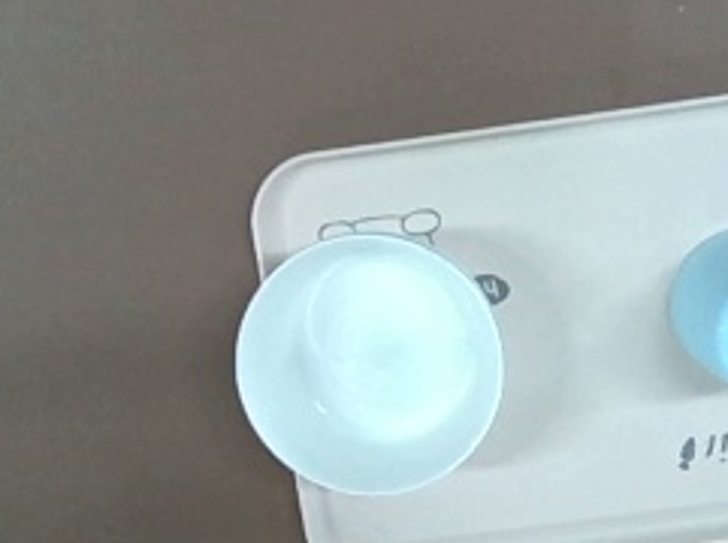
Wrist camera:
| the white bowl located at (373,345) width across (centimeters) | 12 |
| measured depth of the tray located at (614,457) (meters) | 0.58 |
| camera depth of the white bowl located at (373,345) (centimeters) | 56 |
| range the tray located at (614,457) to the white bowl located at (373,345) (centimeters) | 13 |
